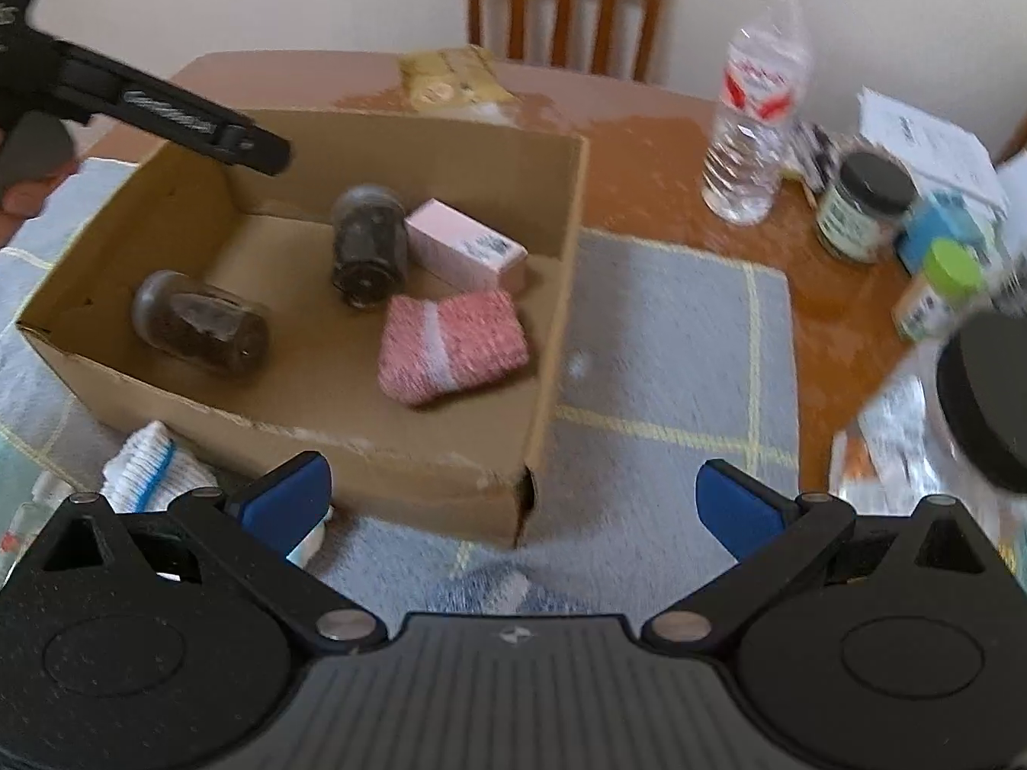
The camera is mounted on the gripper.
To slide the white glove horizontally in the image until it touches the dark jar at (369, 245), which way does the white glove move, right or left? Answer: right
Suppose you tipped the photo onto its side so its top edge faced right. Which of the dark jar at (369, 245) or the white glove would sit nearer the left edge? Answer: the white glove
Starting above the white glove, does the gripper need to move right in the image to reach the dark jar at (369, 245)? Answer: yes
With fake shallow focus locked on the nearest part of the scene, which of the white glove or the green-lidded jar at (939, 287) would look crisper? Answer: the white glove
If you cropped rows off the top of the photo one at a time, which of the white glove or the dark jar at (369, 245) would disappear first? Answer: the dark jar
If this photo were rotated a quarter turn clockwise, which part would the green-lidded jar at (939, 287) end up in, top or bottom? Answer: bottom
